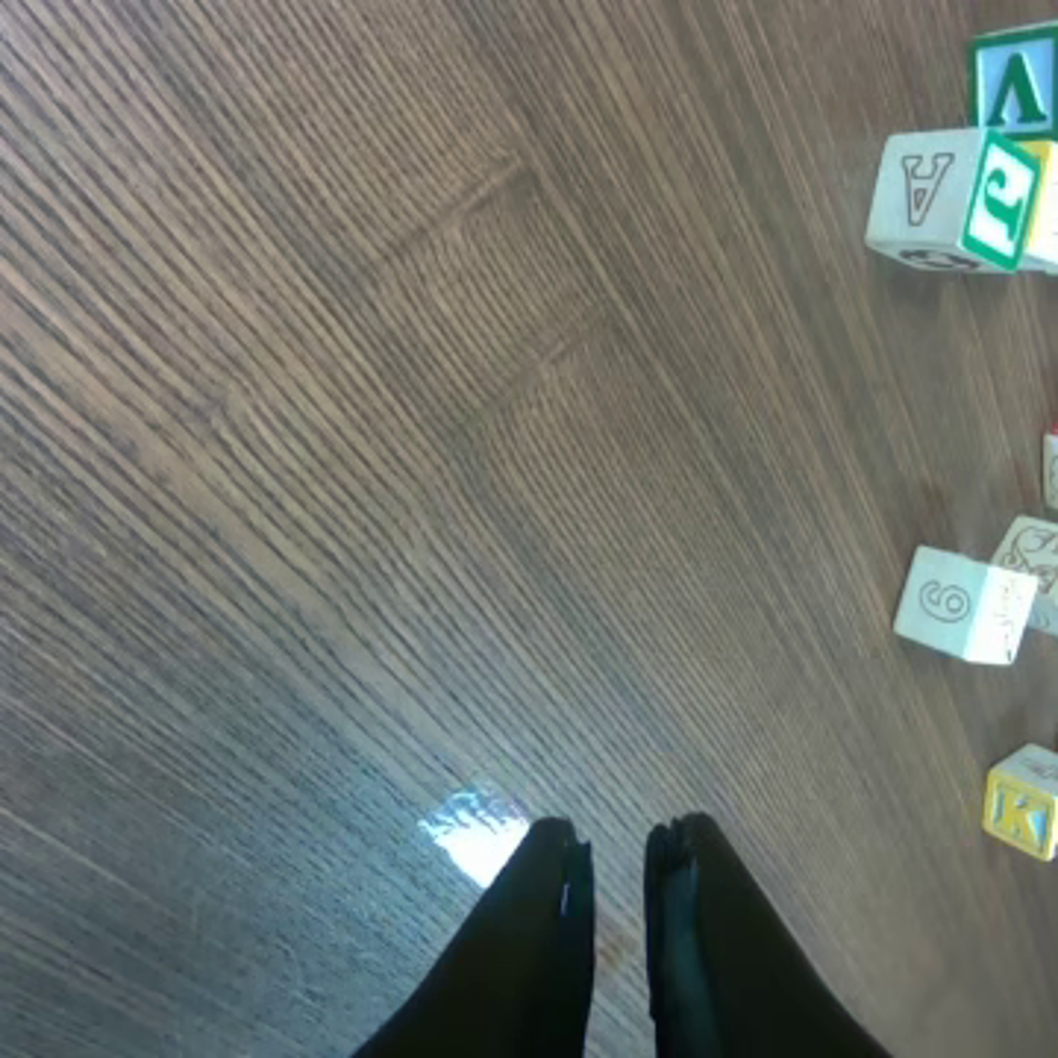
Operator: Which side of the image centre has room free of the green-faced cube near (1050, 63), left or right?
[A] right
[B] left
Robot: B
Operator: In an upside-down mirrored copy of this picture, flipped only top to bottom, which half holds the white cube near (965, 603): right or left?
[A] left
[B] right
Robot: B
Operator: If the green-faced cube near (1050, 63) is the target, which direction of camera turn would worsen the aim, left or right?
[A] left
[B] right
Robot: A
